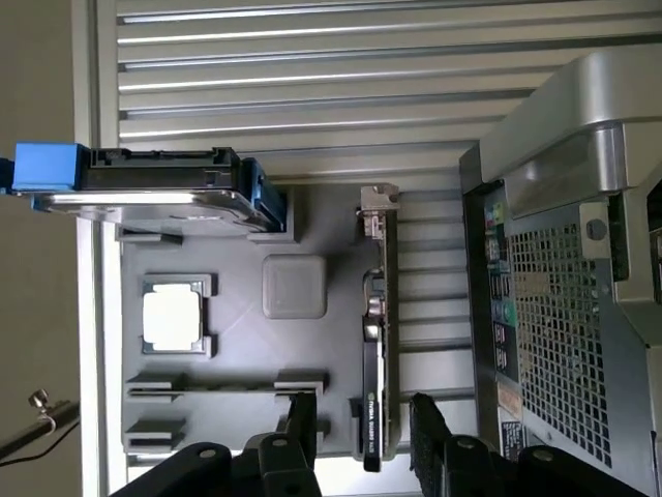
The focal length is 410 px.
At which pixel can you see the processor, and how far away, in cm? Not visible? Then just say "None". Answer: (171, 316), 31 cm
What is the distance between the camera and the surface at (156, 44)? Round it. Answer: 34 cm
Measure the grey parts tray @ (239, 357) to the surface at (267, 237), straight line. Round it. Not visible? Then just say "None". Answer: 10 cm
Find the silver hard drive. Give the pixel, then the depth in cm. Not visible? Then just say "None". Answer: (156, 185), 17 cm
Locate the gpu with one point. Not visible? Then just say "None". Answer: (374, 353)
